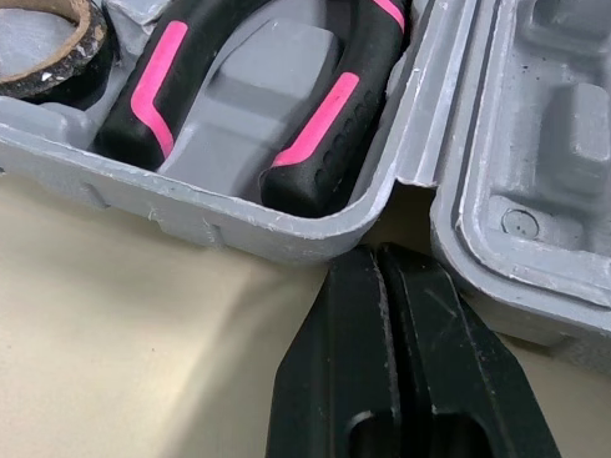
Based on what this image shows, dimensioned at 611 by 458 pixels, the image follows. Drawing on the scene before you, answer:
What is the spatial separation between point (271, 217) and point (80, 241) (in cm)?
4.8

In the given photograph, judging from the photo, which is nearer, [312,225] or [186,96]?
[312,225]

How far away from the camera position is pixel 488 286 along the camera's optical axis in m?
0.07

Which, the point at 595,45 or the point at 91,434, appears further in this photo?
the point at 595,45

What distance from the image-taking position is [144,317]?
0.319 feet

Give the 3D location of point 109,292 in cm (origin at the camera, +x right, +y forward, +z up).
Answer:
(-3.9, 10.0, -1.3)

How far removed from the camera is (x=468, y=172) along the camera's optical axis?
0.08 metres

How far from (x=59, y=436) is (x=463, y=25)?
110mm

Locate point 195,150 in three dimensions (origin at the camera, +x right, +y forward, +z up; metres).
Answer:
(-0.023, 0.104, 0.017)

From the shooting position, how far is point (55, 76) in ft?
0.33

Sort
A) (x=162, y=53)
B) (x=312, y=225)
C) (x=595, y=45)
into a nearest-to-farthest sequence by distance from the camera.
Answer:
(x=312, y=225) < (x=162, y=53) < (x=595, y=45)

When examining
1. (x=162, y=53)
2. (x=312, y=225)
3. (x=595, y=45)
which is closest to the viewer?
(x=312, y=225)

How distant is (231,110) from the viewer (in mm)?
109

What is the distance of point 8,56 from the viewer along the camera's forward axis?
10.7 centimetres

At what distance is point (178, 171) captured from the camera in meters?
0.10

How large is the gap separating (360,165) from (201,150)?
34 mm

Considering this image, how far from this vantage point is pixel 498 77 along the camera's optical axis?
0.305ft

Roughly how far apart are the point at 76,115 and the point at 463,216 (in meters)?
0.07

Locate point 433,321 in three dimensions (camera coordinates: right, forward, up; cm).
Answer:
(1.7, 6.5, -1.2)

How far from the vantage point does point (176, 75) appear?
101 mm
